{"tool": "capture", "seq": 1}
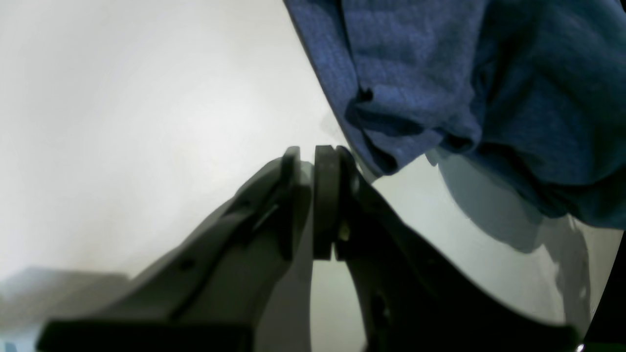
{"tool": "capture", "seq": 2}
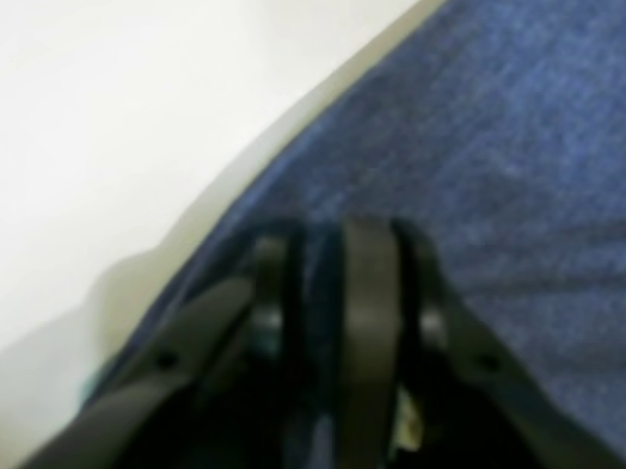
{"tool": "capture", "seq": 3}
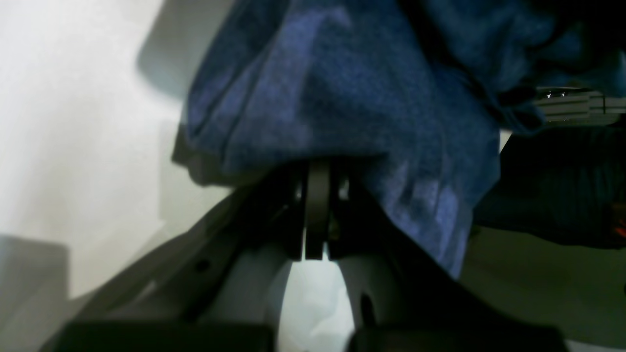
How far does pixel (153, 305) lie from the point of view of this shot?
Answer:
Approximately 50mm.
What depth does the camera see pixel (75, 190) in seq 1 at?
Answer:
Approximately 96mm.
